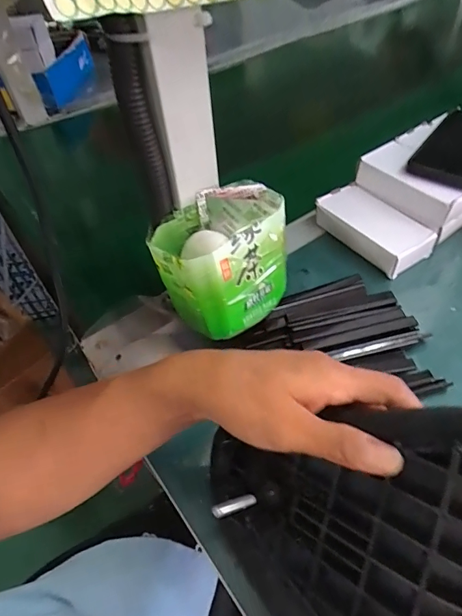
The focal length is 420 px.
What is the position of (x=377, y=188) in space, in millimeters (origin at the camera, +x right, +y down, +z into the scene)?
(186, -153, 531)

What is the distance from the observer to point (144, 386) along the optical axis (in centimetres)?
24.3

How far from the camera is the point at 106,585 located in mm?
390

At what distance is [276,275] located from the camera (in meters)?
0.358

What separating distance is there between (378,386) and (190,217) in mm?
217

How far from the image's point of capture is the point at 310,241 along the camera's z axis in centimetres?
51.3

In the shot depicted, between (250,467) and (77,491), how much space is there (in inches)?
4.51

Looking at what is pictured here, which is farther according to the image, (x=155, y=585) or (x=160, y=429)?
(x=155, y=585)

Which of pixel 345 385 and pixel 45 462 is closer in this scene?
pixel 345 385

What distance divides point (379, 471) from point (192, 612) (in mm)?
305

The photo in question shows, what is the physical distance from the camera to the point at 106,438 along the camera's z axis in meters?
0.258

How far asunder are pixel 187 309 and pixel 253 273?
63mm

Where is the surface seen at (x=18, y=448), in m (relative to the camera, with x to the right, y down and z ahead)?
(-0.132, 0.087, 0.258)

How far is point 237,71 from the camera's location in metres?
1.065

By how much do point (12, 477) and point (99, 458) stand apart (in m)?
0.054

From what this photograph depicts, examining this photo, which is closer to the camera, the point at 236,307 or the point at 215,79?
the point at 236,307

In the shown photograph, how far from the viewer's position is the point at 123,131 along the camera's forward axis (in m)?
0.809

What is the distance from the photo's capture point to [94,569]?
40.9 centimetres

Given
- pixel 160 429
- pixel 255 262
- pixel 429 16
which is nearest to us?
pixel 160 429

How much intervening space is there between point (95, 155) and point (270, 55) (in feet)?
1.863

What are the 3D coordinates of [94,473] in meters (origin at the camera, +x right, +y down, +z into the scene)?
(-0.088, 0.106, 0.266)

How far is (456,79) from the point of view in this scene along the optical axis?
127.3cm

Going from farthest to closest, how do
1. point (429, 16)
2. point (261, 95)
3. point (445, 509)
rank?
1. point (429, 16)
2. point (261, 95)
3. point (445, 509)
